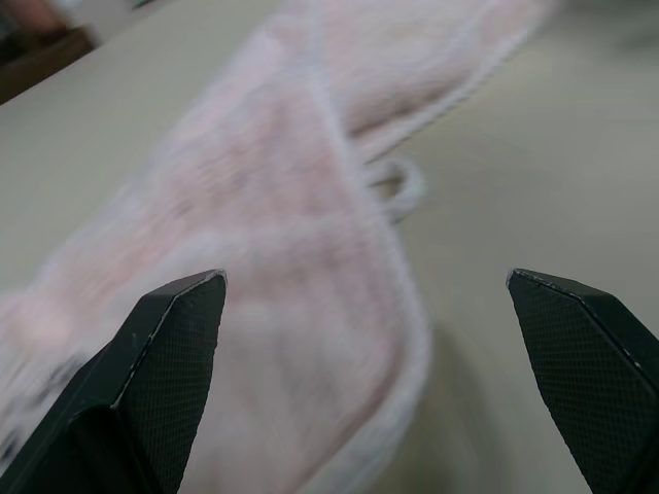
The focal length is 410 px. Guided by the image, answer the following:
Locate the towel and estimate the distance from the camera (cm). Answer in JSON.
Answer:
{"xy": [300, 258], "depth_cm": 14.8}

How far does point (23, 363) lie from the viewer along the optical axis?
0.15 metres

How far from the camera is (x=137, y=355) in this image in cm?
6.3

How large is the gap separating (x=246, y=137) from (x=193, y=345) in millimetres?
122

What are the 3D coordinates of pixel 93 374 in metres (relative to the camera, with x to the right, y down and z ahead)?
(-0.035, 0.019, 0.060)

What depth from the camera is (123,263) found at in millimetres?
169

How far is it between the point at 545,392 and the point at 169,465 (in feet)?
0.25

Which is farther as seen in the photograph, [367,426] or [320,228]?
[320,228]

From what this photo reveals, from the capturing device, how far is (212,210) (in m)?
0.17

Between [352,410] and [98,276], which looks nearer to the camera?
[352,410]

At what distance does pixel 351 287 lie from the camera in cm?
13.8

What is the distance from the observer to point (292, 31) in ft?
0.91

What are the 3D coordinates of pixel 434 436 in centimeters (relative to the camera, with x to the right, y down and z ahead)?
(2.7, 4.9, 10.5)

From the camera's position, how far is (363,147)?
0.18 metres

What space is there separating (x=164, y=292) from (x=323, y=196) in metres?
0.09

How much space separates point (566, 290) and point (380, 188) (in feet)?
0.32

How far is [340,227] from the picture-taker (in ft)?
0.49

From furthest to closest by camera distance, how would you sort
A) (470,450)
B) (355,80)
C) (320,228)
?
(355,80)
(320,228)
(470,450)
